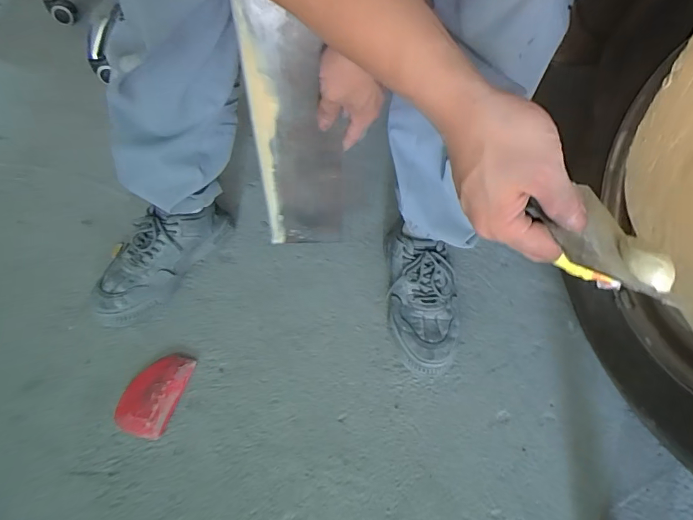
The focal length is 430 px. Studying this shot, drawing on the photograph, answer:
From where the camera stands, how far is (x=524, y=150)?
0.821 ft

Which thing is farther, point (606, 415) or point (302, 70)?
point (606, 415)

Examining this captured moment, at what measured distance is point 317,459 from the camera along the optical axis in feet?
1.783

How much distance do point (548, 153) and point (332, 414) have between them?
448 millimetres

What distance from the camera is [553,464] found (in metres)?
0.554

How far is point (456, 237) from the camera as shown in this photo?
538 millimetres

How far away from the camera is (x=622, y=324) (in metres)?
0.577

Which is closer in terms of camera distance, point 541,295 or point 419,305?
point 419,305

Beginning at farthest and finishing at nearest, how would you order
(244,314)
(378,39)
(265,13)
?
(244,314), (265,13), (378,39)

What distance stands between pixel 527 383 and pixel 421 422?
0.559 ft

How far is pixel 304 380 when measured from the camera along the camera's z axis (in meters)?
0.606

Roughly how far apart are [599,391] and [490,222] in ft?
1.612

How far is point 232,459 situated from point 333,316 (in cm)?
24.2

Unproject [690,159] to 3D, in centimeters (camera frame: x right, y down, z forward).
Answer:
(21.0, -6.2, 26.1)

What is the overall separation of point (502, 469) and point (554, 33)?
1.652 ft

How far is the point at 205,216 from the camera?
0.669 metres

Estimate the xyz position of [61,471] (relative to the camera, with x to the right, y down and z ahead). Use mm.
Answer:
(-342, 254, 513)

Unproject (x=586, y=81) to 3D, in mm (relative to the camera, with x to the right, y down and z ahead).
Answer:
(336, -250, 598)

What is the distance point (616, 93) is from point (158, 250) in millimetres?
653

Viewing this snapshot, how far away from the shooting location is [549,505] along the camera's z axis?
526mm

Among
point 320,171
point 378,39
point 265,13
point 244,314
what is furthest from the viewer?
point 244,314

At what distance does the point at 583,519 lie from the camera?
0.519m

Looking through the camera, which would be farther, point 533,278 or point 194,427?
point 533,278
